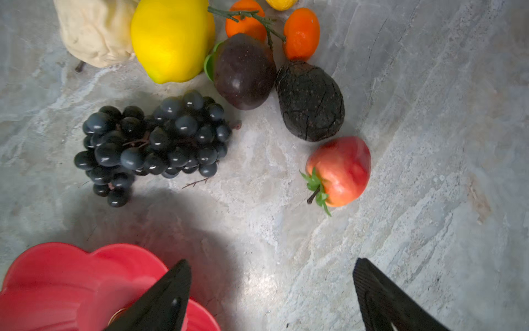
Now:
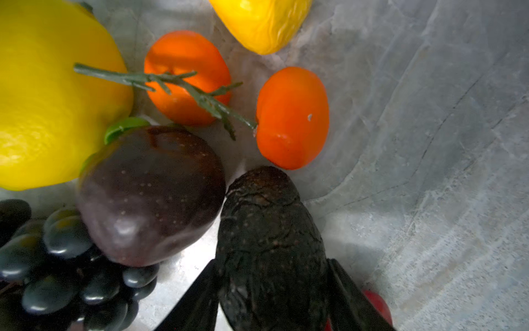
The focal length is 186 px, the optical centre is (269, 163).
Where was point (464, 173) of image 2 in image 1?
[390, 66]
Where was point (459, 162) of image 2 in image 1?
[387, 60]
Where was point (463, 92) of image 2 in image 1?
[381, 25]
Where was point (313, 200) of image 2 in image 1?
hidden
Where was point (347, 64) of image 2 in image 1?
[323, 17]
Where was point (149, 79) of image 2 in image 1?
[239, 13]
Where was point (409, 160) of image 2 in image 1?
[362, 63]
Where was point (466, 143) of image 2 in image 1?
[388, 50]
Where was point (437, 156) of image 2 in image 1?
[376, 59]
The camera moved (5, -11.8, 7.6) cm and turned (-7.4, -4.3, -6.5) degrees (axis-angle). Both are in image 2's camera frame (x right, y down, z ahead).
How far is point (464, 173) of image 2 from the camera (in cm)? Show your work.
In image 1: (390, 66)
Lens distortion: small, but non-square pixels can throw off triangulation
Depth by eye: about 11.0 cm
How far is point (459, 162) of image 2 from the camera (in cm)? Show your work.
In image 1: (387, 60)
Lens distortion: small, but non-square pixels can throw off triangulation
Depth by eye: about 11.0 cm
